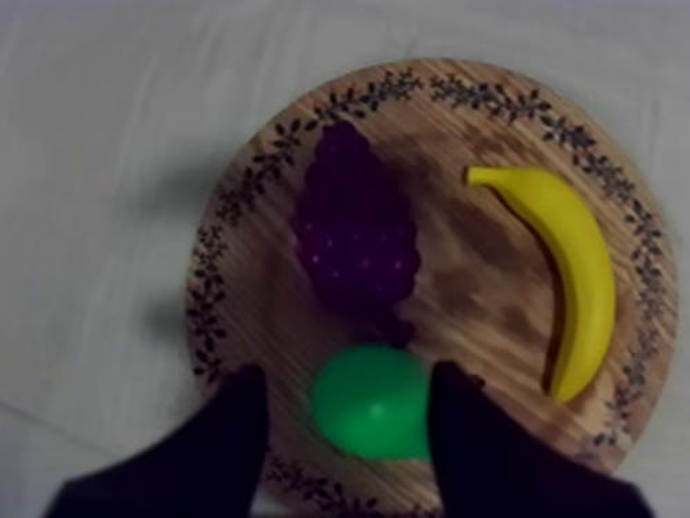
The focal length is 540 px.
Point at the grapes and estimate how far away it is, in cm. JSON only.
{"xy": [357, 234], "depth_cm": 26.8}
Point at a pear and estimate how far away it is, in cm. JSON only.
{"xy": [373, 400], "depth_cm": 25.6}
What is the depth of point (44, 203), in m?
0.328
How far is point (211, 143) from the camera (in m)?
0.326
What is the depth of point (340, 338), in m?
0.313
